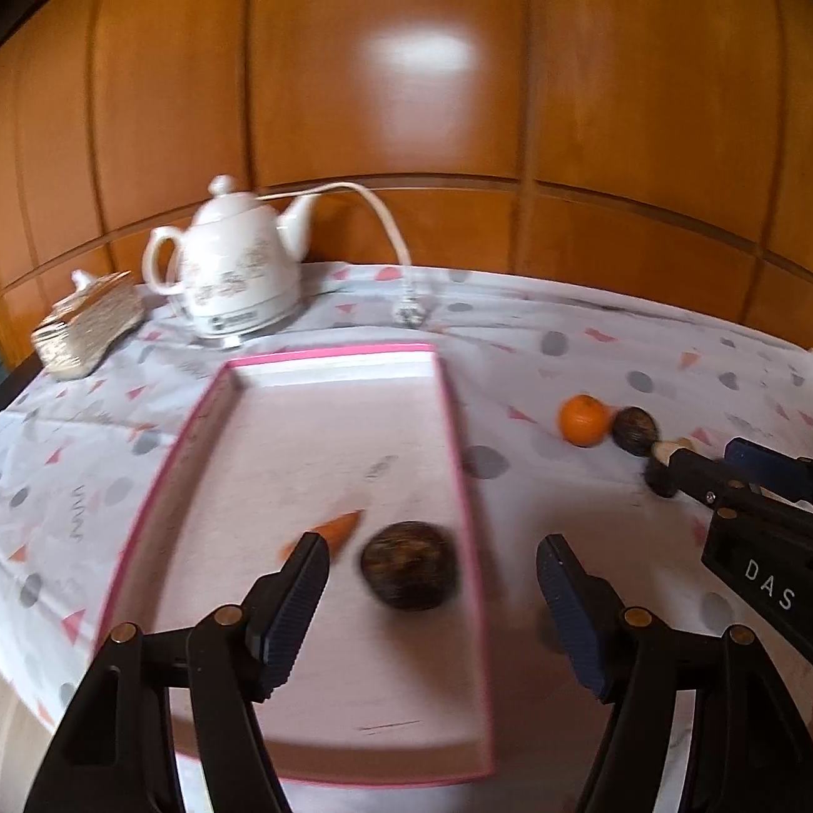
Q: Do you know how wide the dark round fruit at (408, 563) is?
A: 4.5 centimetres
Q: Camera-wise, the white kettle or the dark round fruit at (408, 563), which is closer?
A: the dark round fruit
Q: How far do you reckon the white kettle at (241, 252) is from the dark round fruit at (408, 563)?
A: 35.6 centimetres
